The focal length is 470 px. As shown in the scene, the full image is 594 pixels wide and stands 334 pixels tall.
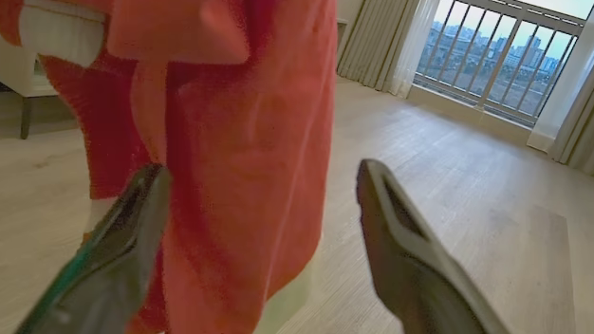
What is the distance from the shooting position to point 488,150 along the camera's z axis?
3.022m

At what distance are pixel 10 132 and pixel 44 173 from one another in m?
0.258

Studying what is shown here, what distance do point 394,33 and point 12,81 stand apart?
2938 millimetres

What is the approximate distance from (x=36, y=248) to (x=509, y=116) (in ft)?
11.056

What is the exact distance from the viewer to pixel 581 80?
3239 millimetres

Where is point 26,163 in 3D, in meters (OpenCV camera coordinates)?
(-0.710, -0.005, 1.200)

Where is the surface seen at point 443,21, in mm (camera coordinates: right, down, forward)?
(1122, -1113, 3604)

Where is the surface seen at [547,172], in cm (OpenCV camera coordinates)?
(147.8, 2.1, 296.2)

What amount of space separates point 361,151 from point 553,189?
3.814 ft

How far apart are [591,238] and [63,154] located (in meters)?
2.048

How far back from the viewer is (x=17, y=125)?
53.89 inches

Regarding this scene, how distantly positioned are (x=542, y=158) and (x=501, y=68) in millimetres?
715

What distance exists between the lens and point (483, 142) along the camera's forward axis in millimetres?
3124

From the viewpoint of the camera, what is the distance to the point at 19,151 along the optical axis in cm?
124.2

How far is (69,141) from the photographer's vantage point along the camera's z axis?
1.378 meters

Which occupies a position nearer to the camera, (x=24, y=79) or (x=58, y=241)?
(x=58, y=241)

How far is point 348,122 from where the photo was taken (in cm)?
254.2

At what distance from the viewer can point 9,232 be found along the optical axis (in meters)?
0.953

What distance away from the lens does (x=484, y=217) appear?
1927mm
